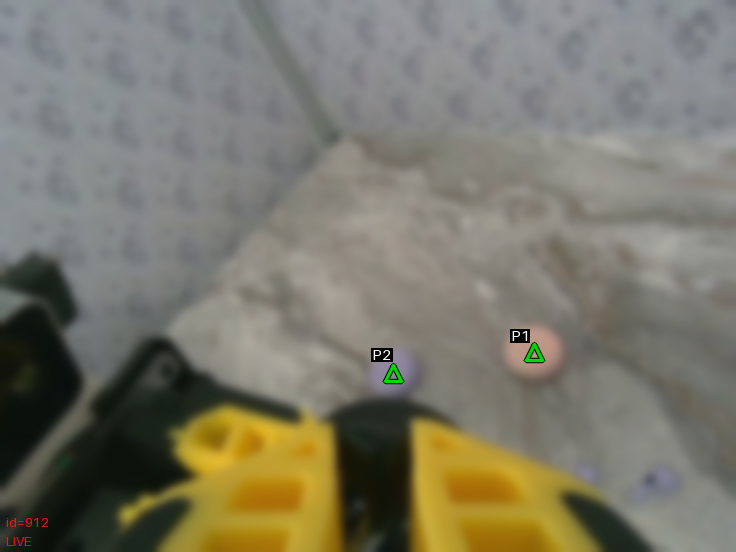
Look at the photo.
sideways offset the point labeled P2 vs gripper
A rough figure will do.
That's 21 mm right.
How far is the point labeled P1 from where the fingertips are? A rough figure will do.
roughly 321 mm
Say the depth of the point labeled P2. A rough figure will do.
About 432 mm.
